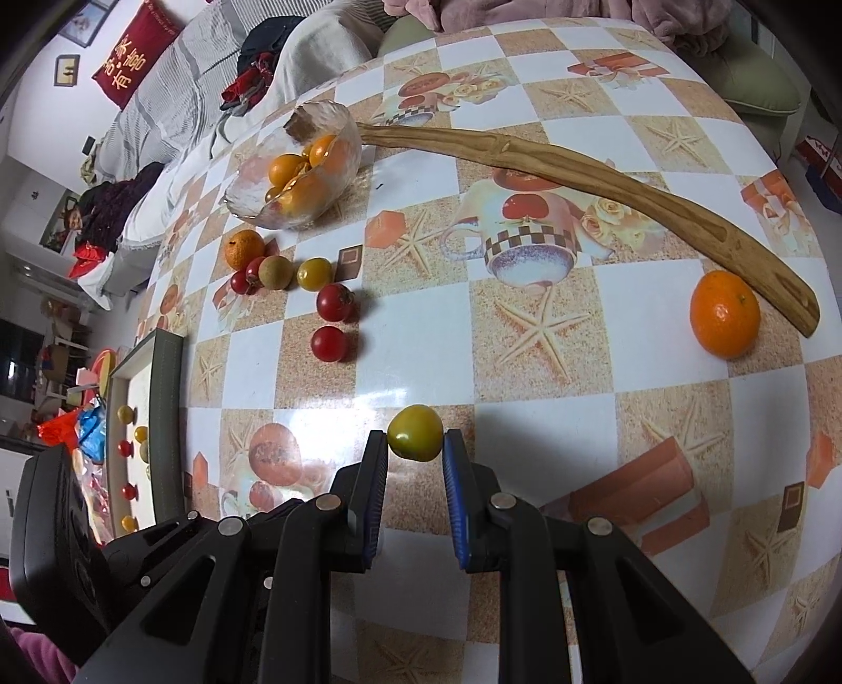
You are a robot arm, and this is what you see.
Prompt: What is the depth value of the tray?
Response: 24.3 cm

Prompt: How wide is the yellow-green tomato, for grasping purposes?
Response: 2.1 cm

Prompt: the yellow-green tomato or the long wooden strip nearer to camera
Response: The yellow-green tomato

